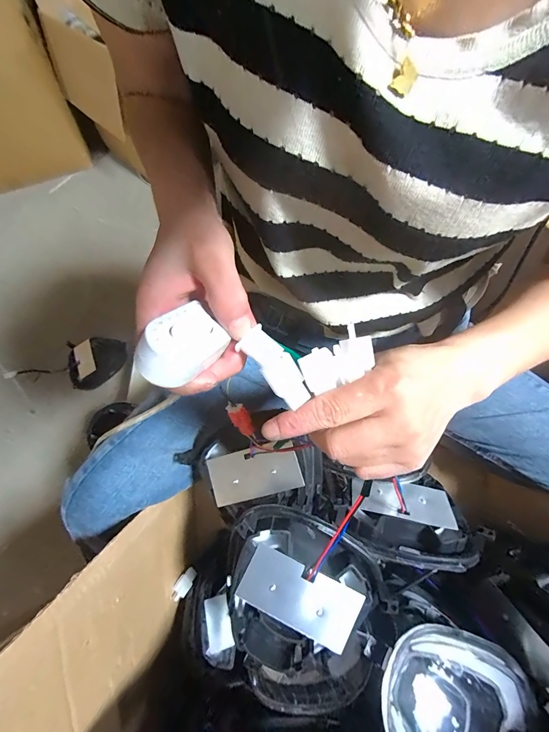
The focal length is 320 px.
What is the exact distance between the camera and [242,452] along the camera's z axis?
13.48 inches

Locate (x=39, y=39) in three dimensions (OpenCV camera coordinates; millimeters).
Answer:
(-705, -982, 970)

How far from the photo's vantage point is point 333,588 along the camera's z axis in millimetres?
288

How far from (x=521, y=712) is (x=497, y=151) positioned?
0.432 m

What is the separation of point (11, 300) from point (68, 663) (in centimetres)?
155.2

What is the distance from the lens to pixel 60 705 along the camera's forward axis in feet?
0.801

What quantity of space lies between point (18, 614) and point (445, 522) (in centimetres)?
82.5

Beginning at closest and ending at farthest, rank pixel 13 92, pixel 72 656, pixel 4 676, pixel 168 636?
pixel 4 676
pixel 72 656
pixel 168 636
pixel 13 92

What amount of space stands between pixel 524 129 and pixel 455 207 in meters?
0.040

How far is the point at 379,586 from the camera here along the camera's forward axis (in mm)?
280

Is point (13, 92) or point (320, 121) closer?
point (320, 121)

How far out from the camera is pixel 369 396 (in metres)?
0.167

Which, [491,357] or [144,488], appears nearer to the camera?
[491,357]

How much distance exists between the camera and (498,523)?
385 millimetres

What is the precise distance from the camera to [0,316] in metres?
1.362

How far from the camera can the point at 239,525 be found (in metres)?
0.273

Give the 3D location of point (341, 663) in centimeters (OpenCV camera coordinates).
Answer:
(6.3, 28.2, 30.5)

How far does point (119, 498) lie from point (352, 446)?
28.1 centimetres

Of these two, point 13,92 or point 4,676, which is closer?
point 4,676

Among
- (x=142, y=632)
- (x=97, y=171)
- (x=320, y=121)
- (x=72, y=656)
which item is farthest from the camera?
(x=97, y=171)

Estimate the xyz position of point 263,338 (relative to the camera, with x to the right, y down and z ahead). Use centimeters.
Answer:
(-0.6, -1.5, 17.1)

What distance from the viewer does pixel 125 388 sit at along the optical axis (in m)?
0.851

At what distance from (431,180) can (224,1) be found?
13.2cm
